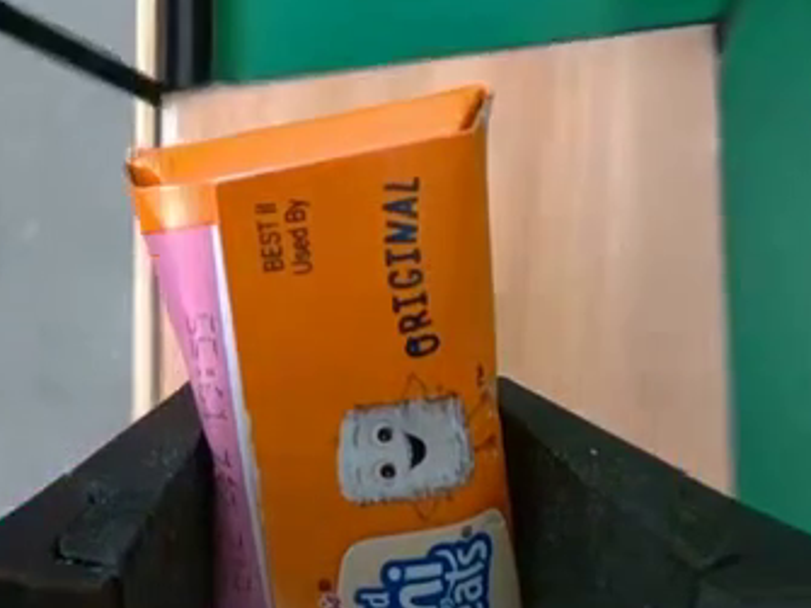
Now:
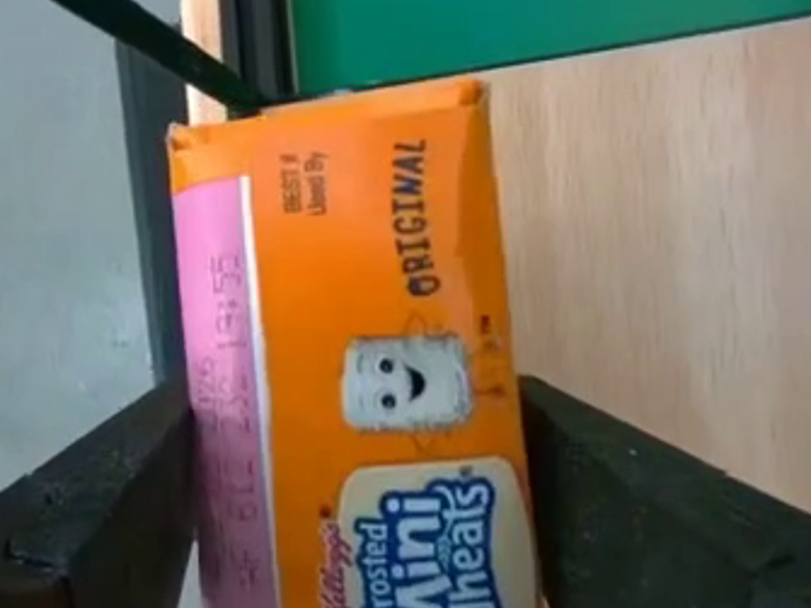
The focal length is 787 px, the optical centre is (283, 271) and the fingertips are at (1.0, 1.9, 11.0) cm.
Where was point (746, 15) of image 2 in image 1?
[560, 32]
